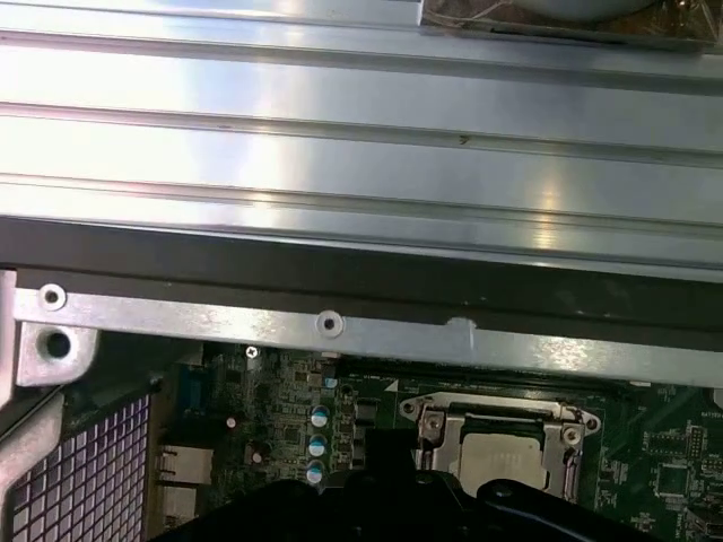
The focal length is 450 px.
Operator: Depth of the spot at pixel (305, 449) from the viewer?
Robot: Approximately 9.2 inches.
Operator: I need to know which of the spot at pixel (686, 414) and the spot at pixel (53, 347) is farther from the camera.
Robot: The spot at pixel (686, 414).
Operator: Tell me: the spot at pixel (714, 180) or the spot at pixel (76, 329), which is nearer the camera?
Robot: The spot at pixel (76, 329).
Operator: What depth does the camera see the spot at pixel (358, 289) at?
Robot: Approximately 3.1 inches.
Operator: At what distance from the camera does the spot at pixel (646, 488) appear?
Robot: Approximately 9.1 inches.
